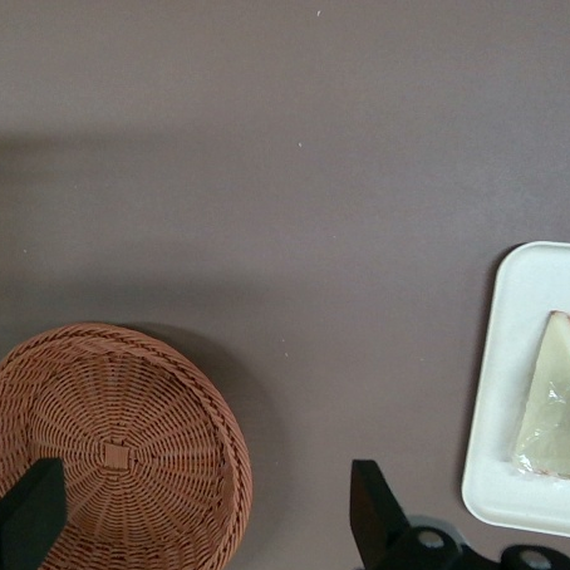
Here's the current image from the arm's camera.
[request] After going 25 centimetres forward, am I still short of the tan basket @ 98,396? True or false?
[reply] True.
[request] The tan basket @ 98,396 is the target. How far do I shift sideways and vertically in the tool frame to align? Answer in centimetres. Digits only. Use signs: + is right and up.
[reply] -14.0, -9.3
